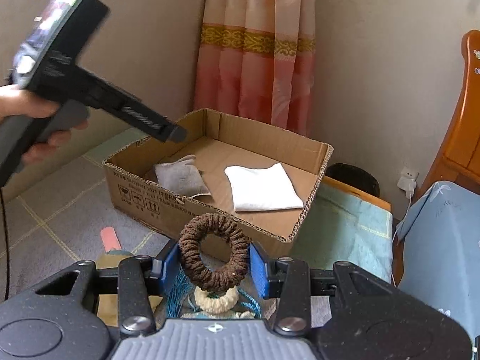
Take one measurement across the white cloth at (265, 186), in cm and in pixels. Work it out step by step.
Real size ≈ 9.4 cm
Opposite edges: (231, 189), (292, 185)
Size in pixels = √((292 − 231)² + (189 − 185)²) = 61 px
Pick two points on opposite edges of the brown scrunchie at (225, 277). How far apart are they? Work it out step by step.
Real size ≈ 4.4 cm
Opposite edges: (211, 213), (217, 292)
Size in pixels = √((217 − 211)² + (292 − 213)²) = 79 px
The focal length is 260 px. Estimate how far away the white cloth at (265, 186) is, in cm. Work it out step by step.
Depth = focal length × real size ÷ size in pixels = 260 × 9.4 ÷ 61 = 40.1 cm
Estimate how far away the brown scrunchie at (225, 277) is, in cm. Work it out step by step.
Depth = focal length × real size ÷ size in pixels = 260 × 4.4 ÷ 79 = 14.5 cm
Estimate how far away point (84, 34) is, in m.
0.146
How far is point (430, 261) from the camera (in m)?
0.573
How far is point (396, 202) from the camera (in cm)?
103.5
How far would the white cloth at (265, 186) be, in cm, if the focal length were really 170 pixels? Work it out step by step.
Depth = focal length × real size ÷ size in pixels = 170 × 9.4 ÷ 61 = 26.2 cm
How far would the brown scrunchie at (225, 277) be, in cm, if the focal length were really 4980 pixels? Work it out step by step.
Depth = focal length × real size ÷ size in pixels = 4980 × 4.4 ÷ 79 = 277.4 cm
